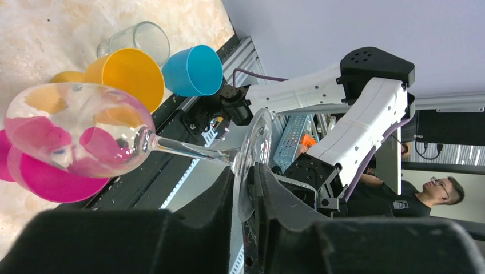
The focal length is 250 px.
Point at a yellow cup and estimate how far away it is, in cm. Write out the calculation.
Pixel: (127, 71)
Edges: (98, 60), (163, 89)
Size in pixels = √((163 − 98)² + (89 − 60)²) = 71 px
Real size ≈ 8.3 cm
Depth = focal length × real size / size in pixels = 250 × 8.3 / 71 = 29.2 cm
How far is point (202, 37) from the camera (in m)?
0.633
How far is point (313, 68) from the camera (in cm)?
79.9
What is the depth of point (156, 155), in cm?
51.7
